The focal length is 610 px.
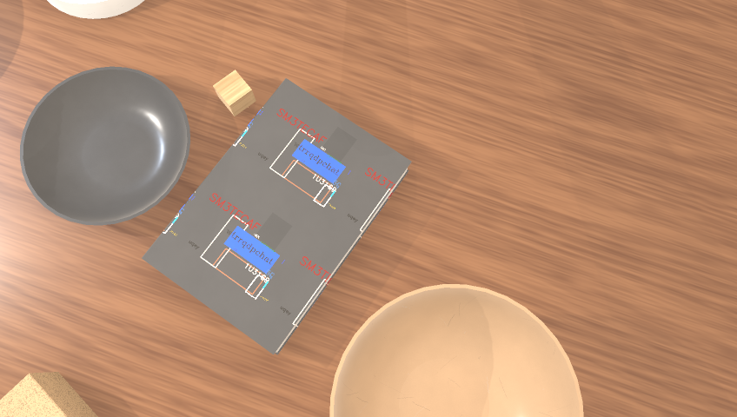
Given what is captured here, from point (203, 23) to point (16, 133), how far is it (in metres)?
0.21

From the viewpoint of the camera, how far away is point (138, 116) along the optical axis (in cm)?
59.8

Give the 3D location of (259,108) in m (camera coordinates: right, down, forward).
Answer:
(-0.109, -0.100, 0.607)

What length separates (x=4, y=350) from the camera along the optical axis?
1.790 ft

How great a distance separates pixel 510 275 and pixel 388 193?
139 millimetres

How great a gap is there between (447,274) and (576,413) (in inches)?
6.44

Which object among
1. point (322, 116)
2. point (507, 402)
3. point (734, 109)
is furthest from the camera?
point (734, 109)

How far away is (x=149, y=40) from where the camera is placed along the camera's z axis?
62.2cm

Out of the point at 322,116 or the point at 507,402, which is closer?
the point at 507,402

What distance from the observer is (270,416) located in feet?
1.76

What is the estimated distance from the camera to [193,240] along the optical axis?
0.54 m

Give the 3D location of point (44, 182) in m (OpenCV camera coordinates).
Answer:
(-0.300, -0.025, 0.564)

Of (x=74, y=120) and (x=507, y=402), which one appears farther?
(x=74, y=120)

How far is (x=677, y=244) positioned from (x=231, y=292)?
1.384 ft

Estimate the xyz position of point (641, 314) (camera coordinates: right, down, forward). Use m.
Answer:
(0.255, 0.099, 0.568)

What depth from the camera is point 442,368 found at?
1.796 feet

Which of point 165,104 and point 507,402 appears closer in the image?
point 507,402

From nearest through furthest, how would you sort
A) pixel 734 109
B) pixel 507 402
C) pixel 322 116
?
pixel 507 402 < pixel 322 116 < pixel 734 109

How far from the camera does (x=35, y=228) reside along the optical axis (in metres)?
0.57

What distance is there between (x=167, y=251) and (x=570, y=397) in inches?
14.30

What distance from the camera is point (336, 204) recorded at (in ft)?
1.82

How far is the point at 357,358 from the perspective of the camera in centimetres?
51.0

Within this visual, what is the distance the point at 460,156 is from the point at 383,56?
0.13 meters
